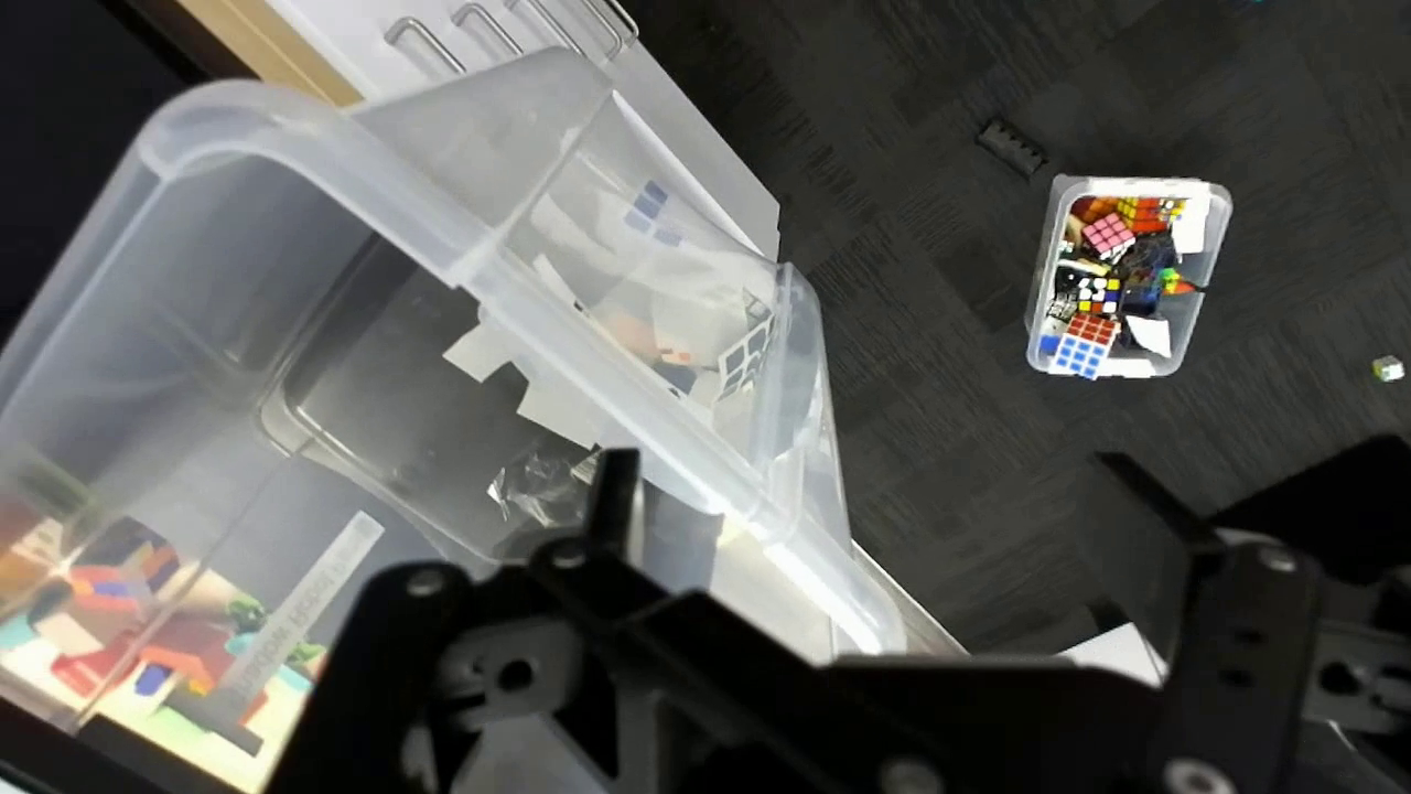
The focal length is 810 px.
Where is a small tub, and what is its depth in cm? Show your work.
Pixel: (1185, 314)
Endpoints: (1105, 377), (1145, 177)
Apparent span = √((1145 - 1105)² + (377 - 177)²) = 204 px
Actual span ≈ 33.6 cm
Depth = focal length · actual span / apparent span = 810 · 33.6 / 204 = 133.4 cm
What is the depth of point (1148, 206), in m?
1.251
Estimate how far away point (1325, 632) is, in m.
0.111
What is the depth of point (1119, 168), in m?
1.342
